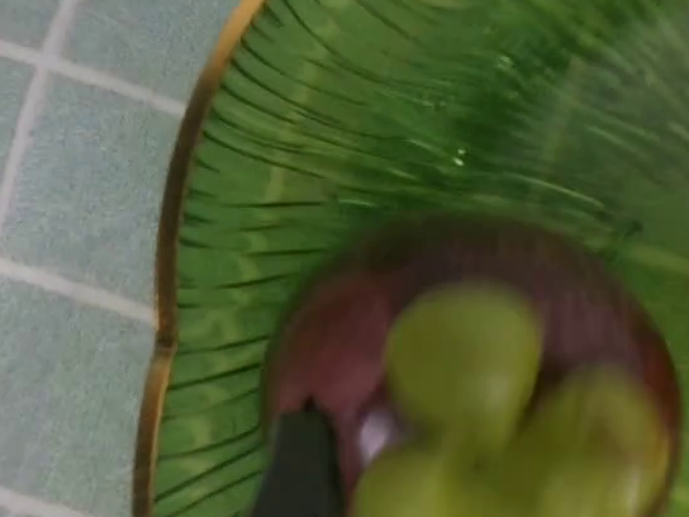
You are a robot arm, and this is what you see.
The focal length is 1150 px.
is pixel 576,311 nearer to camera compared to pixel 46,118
yes
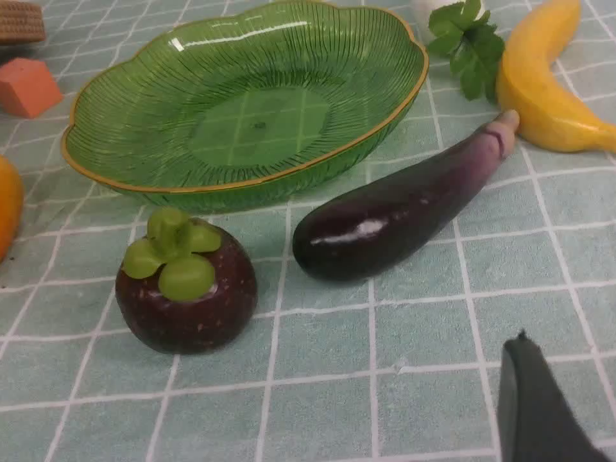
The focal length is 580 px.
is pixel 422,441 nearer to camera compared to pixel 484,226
yes
